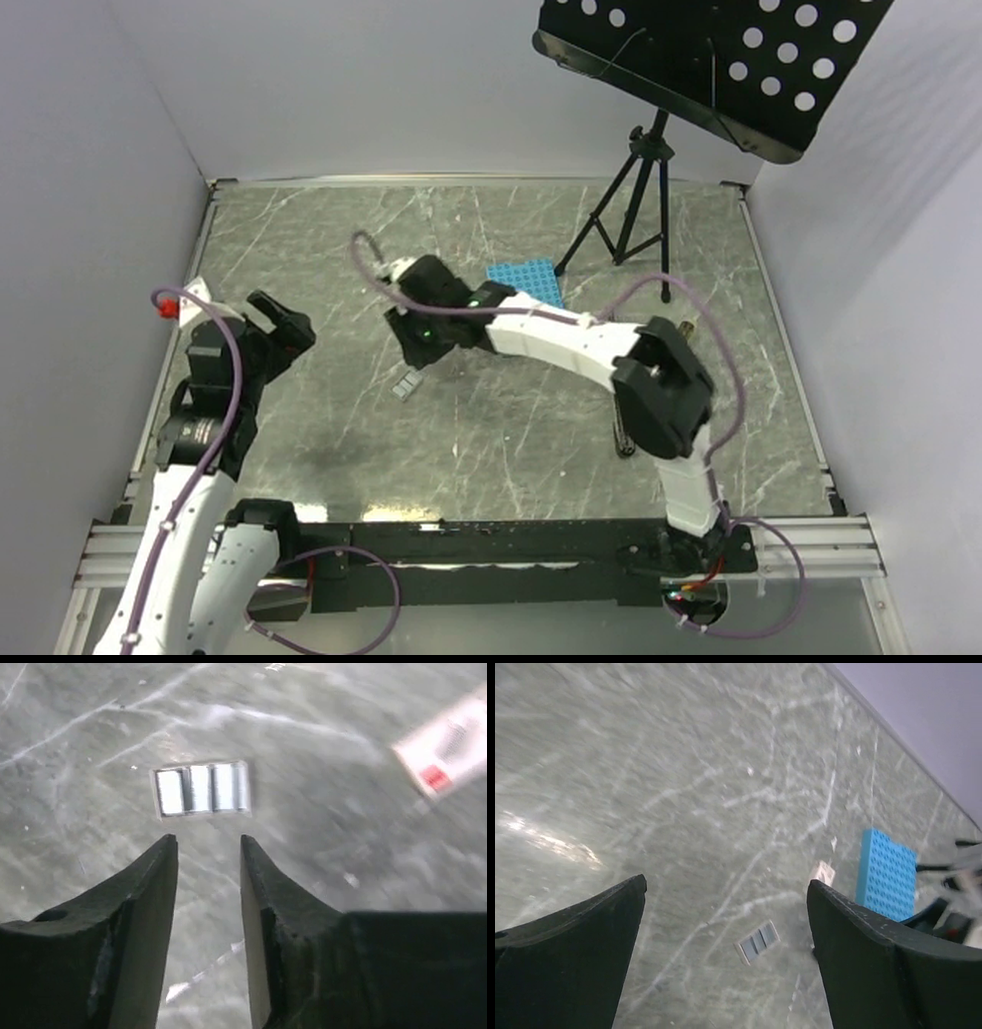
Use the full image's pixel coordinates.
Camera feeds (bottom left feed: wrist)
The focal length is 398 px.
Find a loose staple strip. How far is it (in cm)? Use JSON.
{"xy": [201, 787], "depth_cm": 23.2}
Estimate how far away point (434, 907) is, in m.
0.220
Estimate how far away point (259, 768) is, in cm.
22.4
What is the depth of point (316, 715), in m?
0.212
